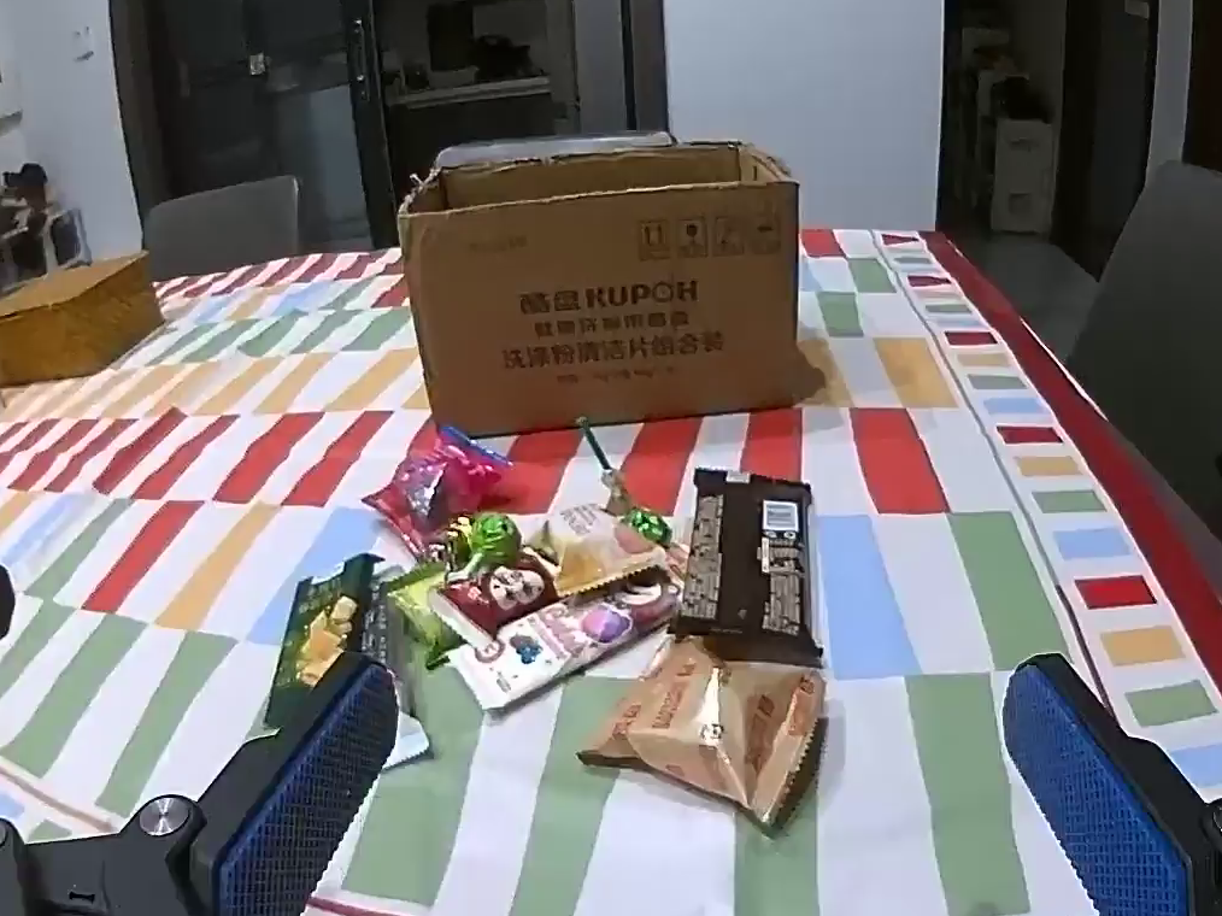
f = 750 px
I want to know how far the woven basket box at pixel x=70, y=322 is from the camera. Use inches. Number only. 23
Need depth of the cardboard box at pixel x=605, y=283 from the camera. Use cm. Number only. 42
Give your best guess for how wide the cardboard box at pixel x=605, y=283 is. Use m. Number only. 0.23
